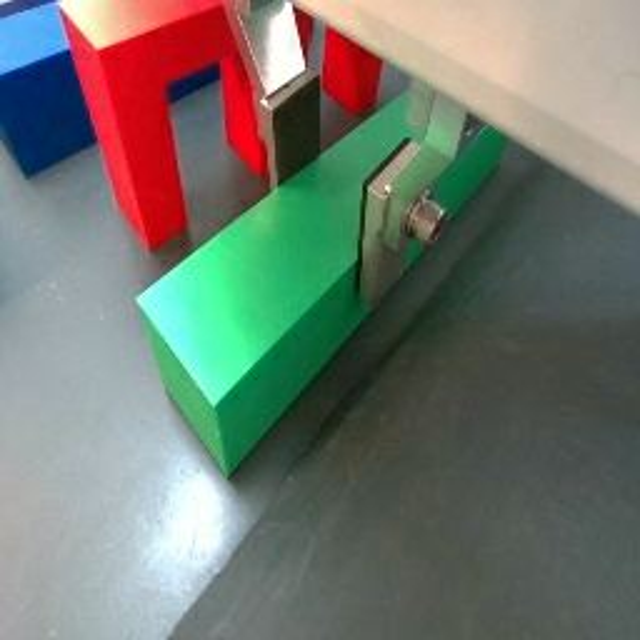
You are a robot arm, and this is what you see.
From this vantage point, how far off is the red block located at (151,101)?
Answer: 13.8cm
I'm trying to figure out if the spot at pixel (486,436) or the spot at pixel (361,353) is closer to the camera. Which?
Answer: The spot at pixel (486,436)
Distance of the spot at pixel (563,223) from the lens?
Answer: 15.0cm
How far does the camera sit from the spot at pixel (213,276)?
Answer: 13.0cm
